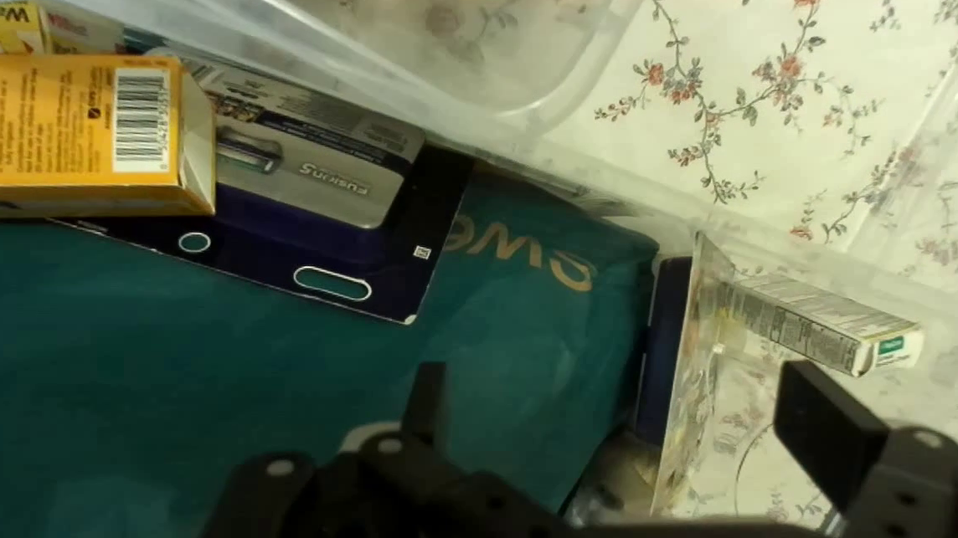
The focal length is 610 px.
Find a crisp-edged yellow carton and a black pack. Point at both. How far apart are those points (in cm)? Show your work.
Crisp-edged yellow carton: pixel (72, 139), depth ≈ 21.2 cm
Black pack: pixel (365, 254), depth ≈ 26.9 cm
Offset across the image ≈ 9.5 cm
Depth offset = 26.9 − 21.2 = 5.7 cm
Straight-line distance = √(offset across the image² + depth offset²) = √(9.5² + 5.7²) = 11.1 cm
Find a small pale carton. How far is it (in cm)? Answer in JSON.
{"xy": [825, 322], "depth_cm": 32.7}
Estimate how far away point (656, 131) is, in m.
0.467
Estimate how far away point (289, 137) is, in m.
0.279
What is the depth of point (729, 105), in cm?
47.4
